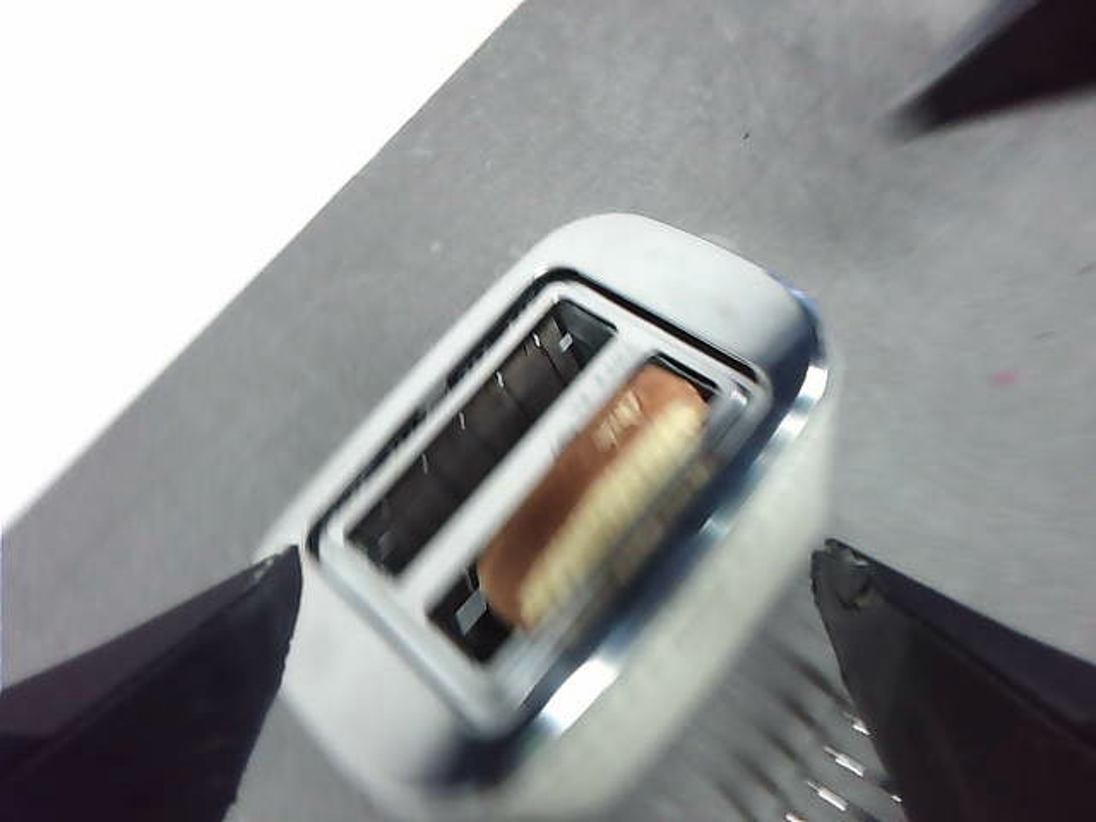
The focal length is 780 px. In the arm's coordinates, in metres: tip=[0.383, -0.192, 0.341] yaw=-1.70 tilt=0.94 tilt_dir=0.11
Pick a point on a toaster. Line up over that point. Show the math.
Toaster: pixel (754, 327)
Where the gripper would land: (764, 780)
Offset right in the image: about 0.036 m
Offset up in the image: about 0.141 m
Image right, in the arm's axes = (cos(yaw), sin(yaw)) = (cos(-1.70), sin(-1.70)) = (-0.129, -0.992)
Image up, in the arm's axes = (-sin(yaw), cos(yaw)) = (0.992, -0.129)
Move = offset right * image right + offset up * image up = 0.036 * (-0.129, -0.992) + 0.141 * (0.992, -0.129) = (0.135, -0.054) m
Target = tip + move = (0.383, -0.192) + (0.135, -0.054) = (0.518, -0.246) m
Distance to move = sqrt(0.135^2 + (-0.054)^2) = 0.145 m
Lined up to begin with (within 0.02 m)? 0.145 >= 0.02, so no
